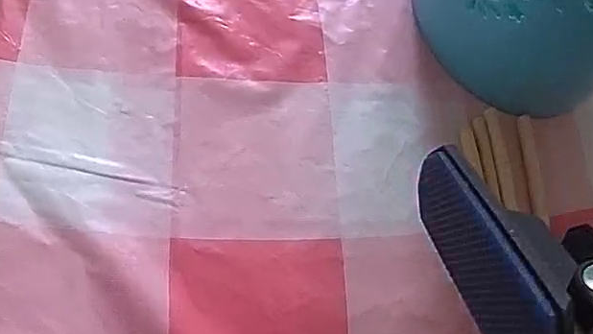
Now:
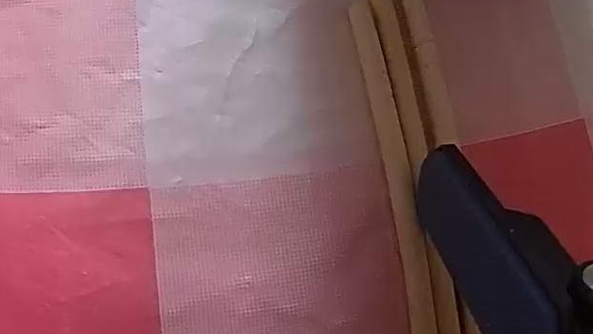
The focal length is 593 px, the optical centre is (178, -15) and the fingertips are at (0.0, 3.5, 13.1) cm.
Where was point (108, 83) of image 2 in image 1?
[315, 172]
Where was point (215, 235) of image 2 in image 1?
[379, 269]
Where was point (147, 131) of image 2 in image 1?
[339, 203]
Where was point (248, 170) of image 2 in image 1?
[398, 229]
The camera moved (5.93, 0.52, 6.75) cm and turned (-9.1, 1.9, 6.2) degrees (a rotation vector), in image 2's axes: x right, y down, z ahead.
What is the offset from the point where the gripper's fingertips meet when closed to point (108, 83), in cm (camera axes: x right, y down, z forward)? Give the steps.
Same point in image 1: (315, 172)
Lens distortion: significant, but it mostly cancels in the depth
Without the rotation = (315, 172) rotated by (9.1, -1.9, -6.2) degrees = (304, 58)
Parallax in x = 304 − 108 = 196 px
Pixels from centre = 304 − 178 = 126 px
Depth = (focal length × move right − pixels from centre × move ahead) / parallax = (593 × 5.93 − 126 × 6.75) / 196 = (3516.49 − 850.5) / 196 = 2665.99 / 196 = 13.6 cm
Right of the camera = (x − centre x) × depth / focal length = (108 − 178) × 13.6 / 593 = -1.6 cm
Down from the camera = (y − centre y) × depth / focal length = (83 − (-15)) × 13.6 / 593 = 2.2 cm
Offset = (right, down, depth) − fingertips = (-1.6, 2.2, 13.6) − (0.0, 3.5, 13.1) = (-1.6, -1.3, 0.5) cm
Is that point where the fingertips would close? maybe
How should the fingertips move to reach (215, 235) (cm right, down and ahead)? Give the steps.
Same point in image 1: (379, 269)
Lens distortion: too large to triangulate
Depth ≈ 11.2 cm
Right of the camera ≈ 0.8 cm
Down from the camera ≈ 5.1 cm
Offset = (right, down, depth) − fingertips = (0.8, 5.1, 11.2) − (0.0, 3.5, 13.1) = (0.8, 1.6, -1.9) cm
Is that point where the fingertips would close? maybe
